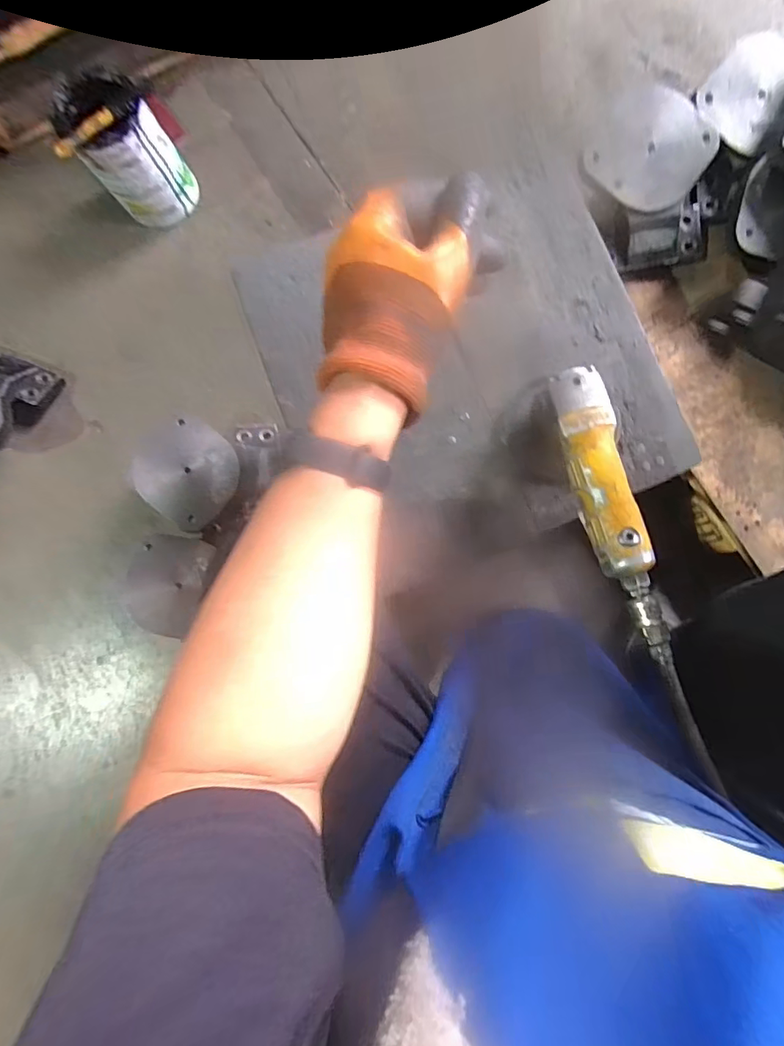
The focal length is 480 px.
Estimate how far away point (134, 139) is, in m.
0.68
